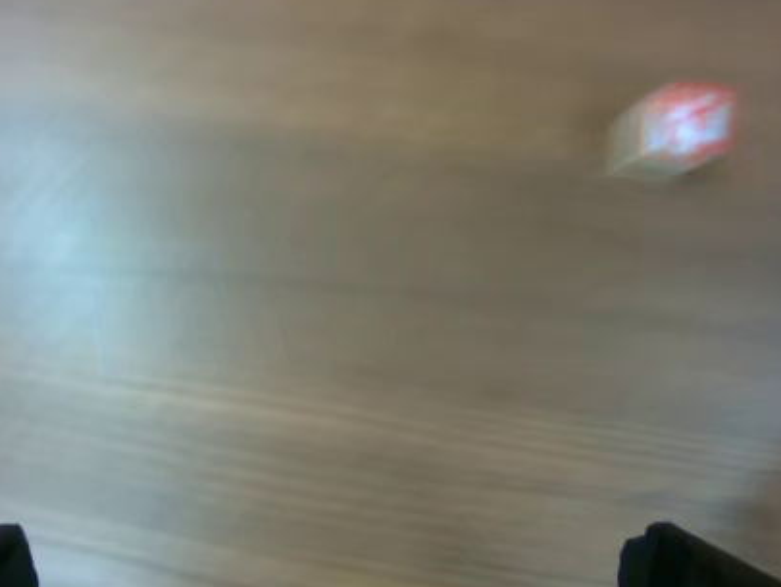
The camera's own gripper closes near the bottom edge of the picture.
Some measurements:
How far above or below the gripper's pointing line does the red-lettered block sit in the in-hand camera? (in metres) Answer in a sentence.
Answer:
The vertical component of the red-lettered block's offset from the gripper axis, in the wrist image, is 0.03 m up.
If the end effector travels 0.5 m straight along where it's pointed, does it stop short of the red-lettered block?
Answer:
No.
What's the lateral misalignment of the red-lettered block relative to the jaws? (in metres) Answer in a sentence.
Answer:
The lateral offset of the red-lettered block from the gripper fingertips is 0.16 m to the right.
